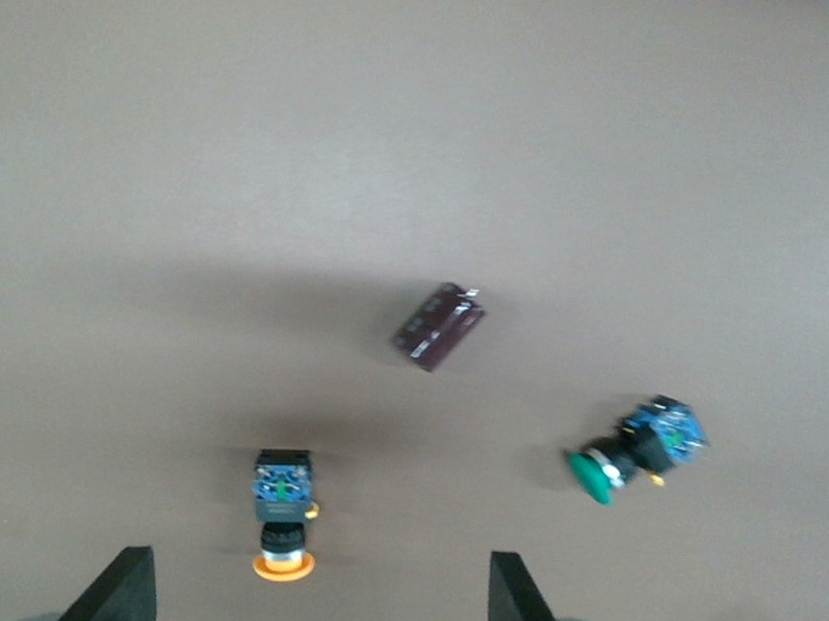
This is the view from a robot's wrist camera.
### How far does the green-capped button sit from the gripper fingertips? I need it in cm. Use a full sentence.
Measured at the fingertips, my distance to the green-capped button is 26.5 cm.

